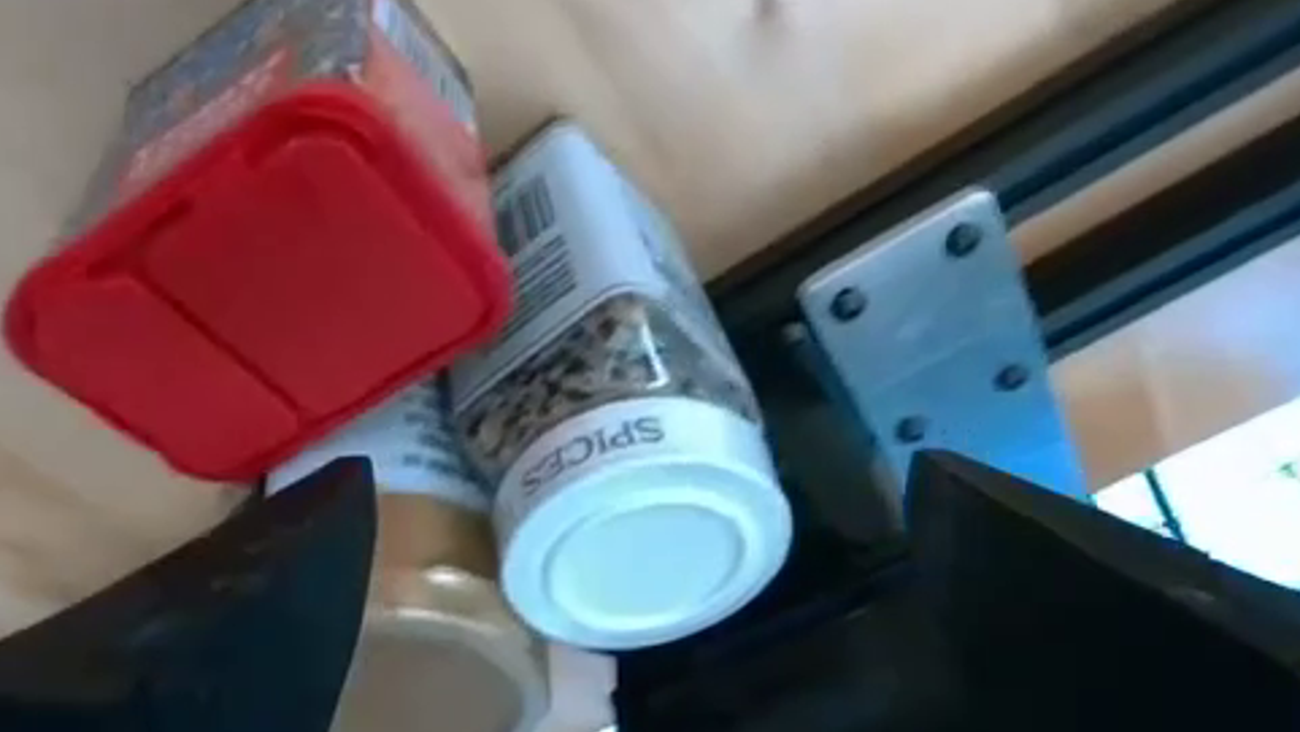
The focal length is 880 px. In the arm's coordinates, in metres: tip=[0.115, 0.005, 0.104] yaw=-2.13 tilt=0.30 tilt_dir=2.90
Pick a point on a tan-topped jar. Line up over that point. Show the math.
Tan-topped jar: at (412, 638)
Going straight down, the gripper lands at: (586, 276)
Offset right in the picture ≈ -0.031 m
Offset up in the picture ≈ -0.035 m
Picture right, in the arm's axes = (cos(yaw), sin(yaw)) = (cos(-2.13), sin(-2.13)) = (-0.531, -0.848)
Picture up, in the arm's axes = (-sin(yaw), cos(yaw)) = (0.848, -0.531)
Move = offset right × picture right + offset up × picture up = -0.031 × (-0.531, -0.848) + (-0.035) × (0.848, -0.531) = (-0.013, 0.045) m
Target = tip + move = (0.115, 0.005) + (-0.013, 0.045) = (0.102, 0.050) m
Distance to move = √((-0.013)² + 0.045²) = 0.047 m
Lined up before the move (within 0.02 m)? 0.047 ≥ 0.02, so no
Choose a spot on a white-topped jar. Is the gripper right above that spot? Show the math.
White-topped jar: at (636, 517)
Going straight down, the gripper lands at: (586, 276)
Offset right in the picture ≈ 0.003 m
Offset up in the picture ≈ -0.016 m
Picture right, in the arm's axes = (cos(yaw), sin(yaw)) = (cos(-2.13), sin(-2.13)) = (-0.531, -0.848)
Picture up, in the arm's axes = (-sin(yaw), cos(yaw)) = (0.848, -0.531)
Move = offset right × picture right + offset up × picture up = 0.003 × (-0.531, -0.848) + (-0.016) × (0.848, -0.531) = (-0.015, 0.006) m
Target = tip + move = (0.115, 0.005) + (-0.015, 0.006) = (0.100, 0.011) m
Distance to move = √((-0.015)² + 0.006²) = 0.016 m
Lined up (within 0.02 m)? 0.016 < 0.02, so yes
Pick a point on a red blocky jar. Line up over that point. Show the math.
Red blocky jar: at (258, 274)
Going straight down, the gripper lands at: (586, 276)
Offset right in the picture ≈ -0.048 m
Offset up in the picture ≈ 0.017 m
Picture right, in the arm's axes = (cos(yaw), sin(yaw)) = (cos(-2.13), sin(-2.13)) = (-0.531, -0.848)
Picture up, in the arm's axes = (-sin(yaw), cos(yaw)) = (0.848, -0.531)
Move = offset right × picture right + offset up × picture up = -0.048 × (-0.531, -0.848) + 0.017 × (0.848, -0.531) = (0.040, 0.032) m
Target = tip + move = (0.115, 0.005) + (0.040, 0.032) = (0.155, 0.037) m
Distance to move = √(0.040² + 0.032²) = 0.051 m
Lined up before the move (within 0.02 m)? 0.051 ≥ 0.02, so no
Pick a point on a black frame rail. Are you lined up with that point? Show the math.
Black frame rail: at (1098, 166)
Going straight down, the gripper lands at: (586, 276)
Offset right in the picture ≈ 0.131 m
Offset up in the picture ≈ -0.009 m (measured in the arm's xy plane; from this camera angle, the point appears above the landing spot)
Picture right, in the arm's axes = (cos(yaw), sin(yaw)) = (cos(-2.13), sin(-2.13)) = (-0.531, -0.848)
Picture up, in the arm's axes = (-sin(yaw), cos(yaw)) = (0.848, -0.531)
Move = offset right × picture right + offset up × picture up = 0.131 × (-0.531, -0.848) + (-0.009) × (0.848, -0.531) = (-0.077, -0.106) m
Target = tip + move = (0.115, 0.005) + (-0.077, -0.106) = (0.038, -0.101) m
Distance to move = √((-0.077)² + (-0.106)²) = 0.131 m
Lined up (within 0.02 m)? 0.131 ≥ 0.02, so no
